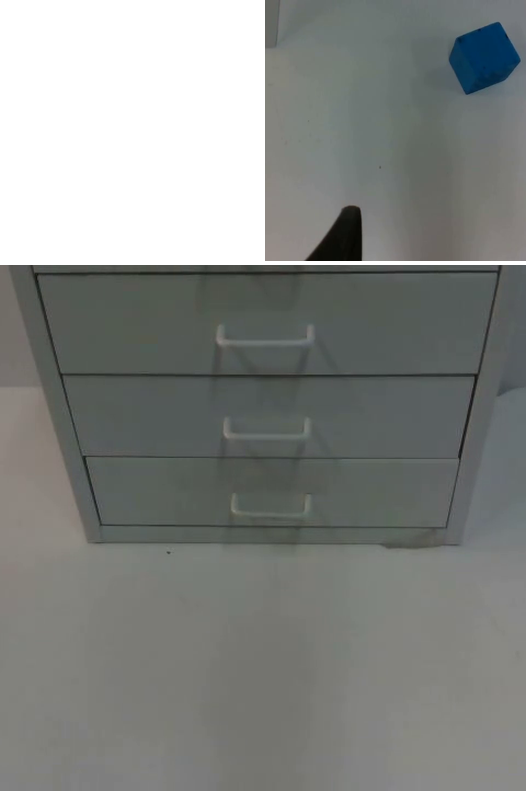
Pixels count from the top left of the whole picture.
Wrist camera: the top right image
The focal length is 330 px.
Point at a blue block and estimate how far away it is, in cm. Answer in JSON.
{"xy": [484, 57], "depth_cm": 34.0}
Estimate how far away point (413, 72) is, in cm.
39.7
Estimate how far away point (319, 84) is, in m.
0.400
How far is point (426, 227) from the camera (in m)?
0.350
